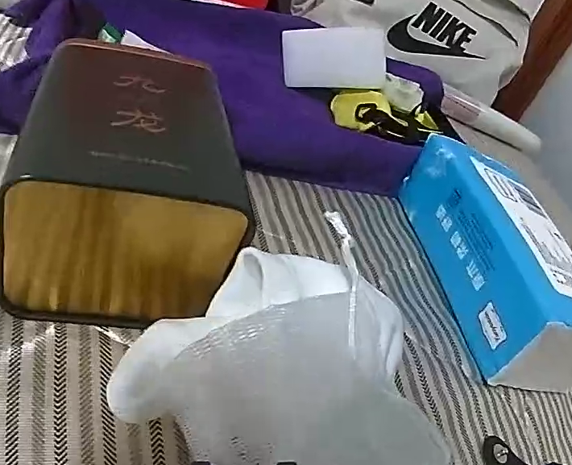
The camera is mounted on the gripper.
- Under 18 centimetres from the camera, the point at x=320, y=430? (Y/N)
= Y.
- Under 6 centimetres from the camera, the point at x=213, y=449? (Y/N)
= N.
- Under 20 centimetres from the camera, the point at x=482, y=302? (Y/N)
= N.
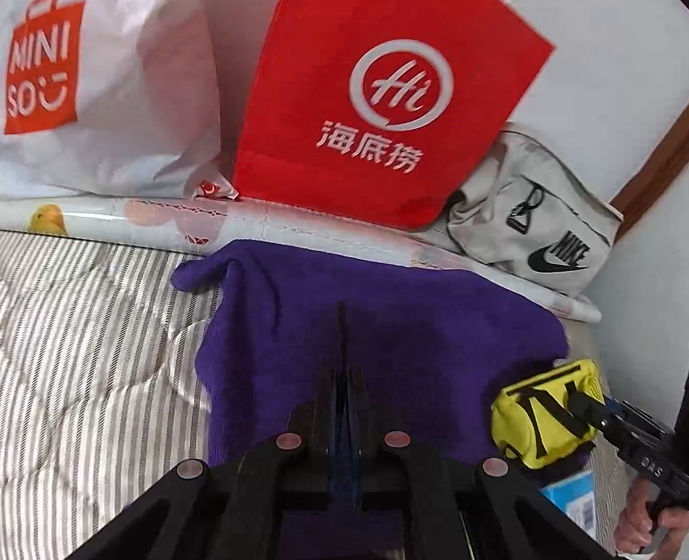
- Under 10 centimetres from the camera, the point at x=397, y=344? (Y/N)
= N.
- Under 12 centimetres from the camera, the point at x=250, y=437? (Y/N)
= N.
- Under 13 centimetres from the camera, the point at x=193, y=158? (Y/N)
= N.
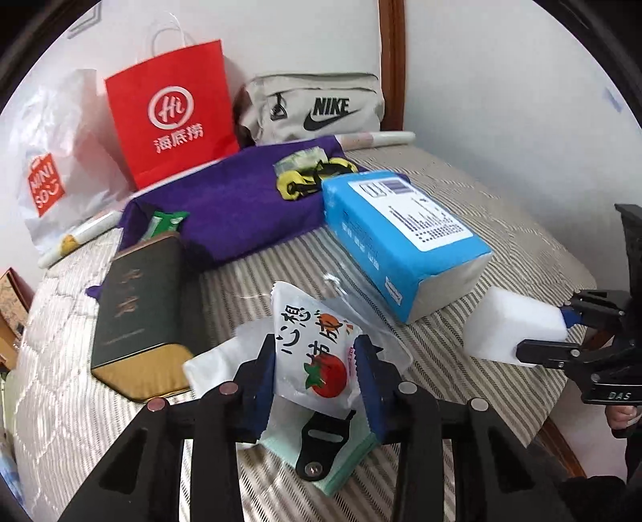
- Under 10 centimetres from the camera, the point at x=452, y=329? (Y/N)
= N.
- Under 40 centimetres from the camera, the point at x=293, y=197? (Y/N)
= Y.
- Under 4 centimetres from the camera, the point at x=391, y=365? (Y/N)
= N.
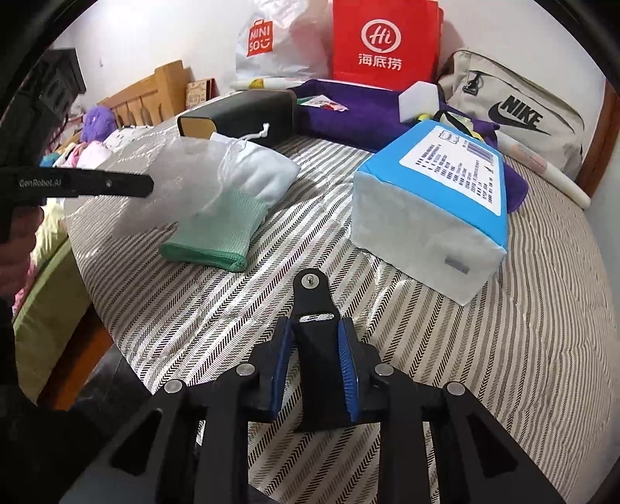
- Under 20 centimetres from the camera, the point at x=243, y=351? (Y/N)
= Y.
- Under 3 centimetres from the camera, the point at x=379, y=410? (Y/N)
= N.
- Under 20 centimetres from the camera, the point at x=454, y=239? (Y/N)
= Y.
